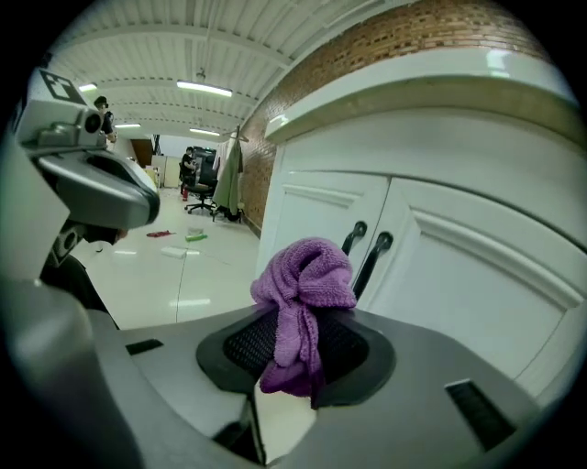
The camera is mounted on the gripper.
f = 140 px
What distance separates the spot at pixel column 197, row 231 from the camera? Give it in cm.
Approx. 136.4 cm.
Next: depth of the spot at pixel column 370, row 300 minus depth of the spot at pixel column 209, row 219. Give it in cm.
Approx. -188.9 cm.
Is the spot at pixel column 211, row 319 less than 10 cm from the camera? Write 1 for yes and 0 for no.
1
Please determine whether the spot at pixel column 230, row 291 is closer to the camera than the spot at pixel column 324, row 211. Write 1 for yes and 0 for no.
0
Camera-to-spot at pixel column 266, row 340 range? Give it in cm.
Approx. 8.5 cm.
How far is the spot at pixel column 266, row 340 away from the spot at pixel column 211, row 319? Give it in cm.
Approx. 4.3 cm.
